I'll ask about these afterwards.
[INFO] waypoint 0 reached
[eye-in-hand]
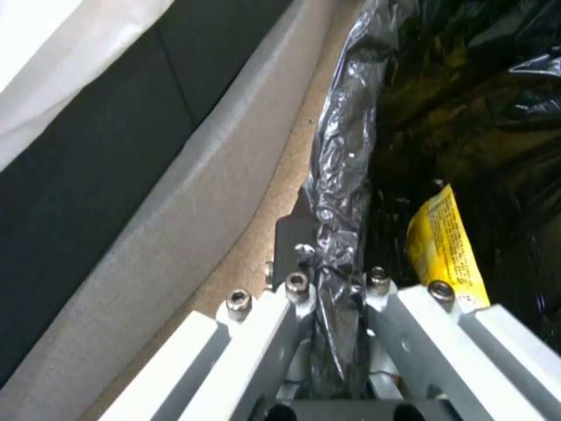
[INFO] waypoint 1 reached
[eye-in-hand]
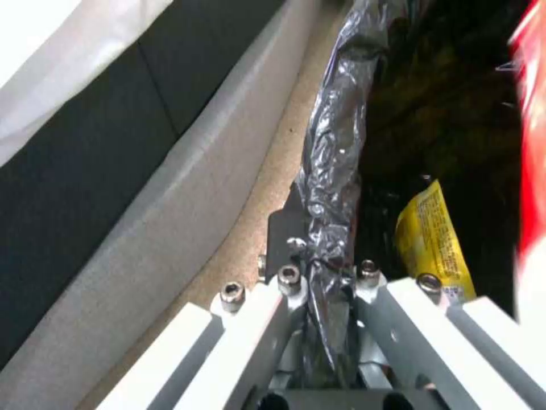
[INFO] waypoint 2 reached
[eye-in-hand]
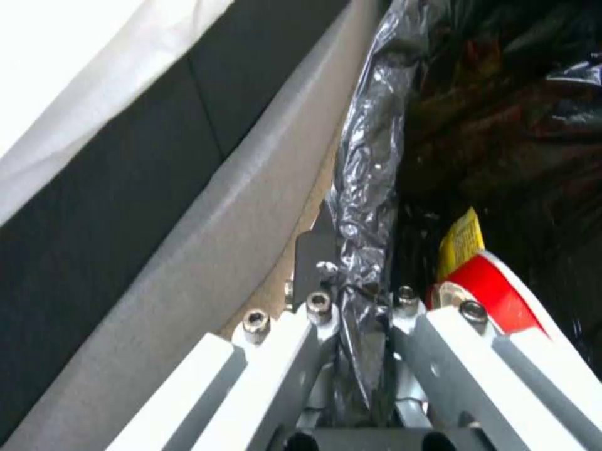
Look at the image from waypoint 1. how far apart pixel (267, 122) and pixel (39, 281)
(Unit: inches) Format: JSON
{"answer_in": 17.6}

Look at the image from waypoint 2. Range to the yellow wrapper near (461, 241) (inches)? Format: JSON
{"answer_in": 10.3}

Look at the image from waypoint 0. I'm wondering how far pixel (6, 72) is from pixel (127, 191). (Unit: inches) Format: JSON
{"answer_in": 6.6}

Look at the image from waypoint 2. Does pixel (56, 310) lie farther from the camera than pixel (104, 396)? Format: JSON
{"answer": false}

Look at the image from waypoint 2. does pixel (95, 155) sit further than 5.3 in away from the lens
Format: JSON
{"answer": true}

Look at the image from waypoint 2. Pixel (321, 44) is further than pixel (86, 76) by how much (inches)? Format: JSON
{"answer_in": 13.8}

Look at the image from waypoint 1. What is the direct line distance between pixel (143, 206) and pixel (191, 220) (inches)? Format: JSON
{"answer_in": 3.5}

